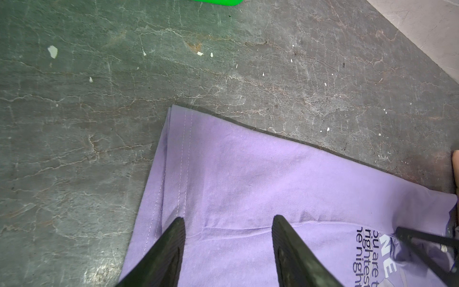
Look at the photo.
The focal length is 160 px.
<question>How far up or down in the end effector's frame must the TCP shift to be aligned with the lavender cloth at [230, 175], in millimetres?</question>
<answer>down by 30</answer>
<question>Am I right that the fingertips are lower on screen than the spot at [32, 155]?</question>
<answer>yes</answer>
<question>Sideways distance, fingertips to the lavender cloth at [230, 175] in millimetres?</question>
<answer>right by 3</answer>
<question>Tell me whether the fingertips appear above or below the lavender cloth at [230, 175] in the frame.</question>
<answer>below</answer>
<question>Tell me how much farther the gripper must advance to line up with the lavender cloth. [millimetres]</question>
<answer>83</answer>
